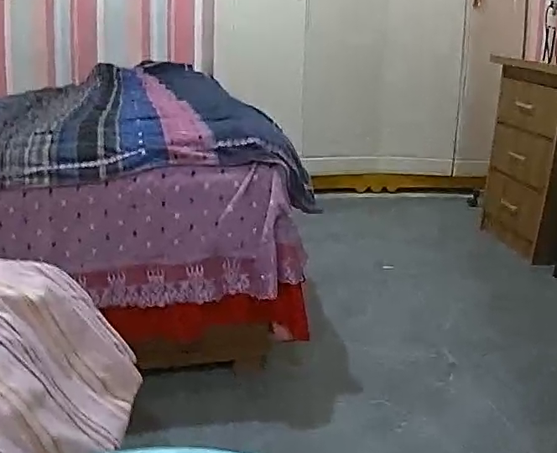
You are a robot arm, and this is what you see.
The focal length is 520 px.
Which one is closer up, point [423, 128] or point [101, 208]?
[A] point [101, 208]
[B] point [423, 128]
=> [A]
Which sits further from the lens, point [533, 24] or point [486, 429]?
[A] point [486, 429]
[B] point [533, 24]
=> [B]
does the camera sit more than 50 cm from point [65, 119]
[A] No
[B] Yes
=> [B]
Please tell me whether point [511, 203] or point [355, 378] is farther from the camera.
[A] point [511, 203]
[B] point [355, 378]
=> [A]
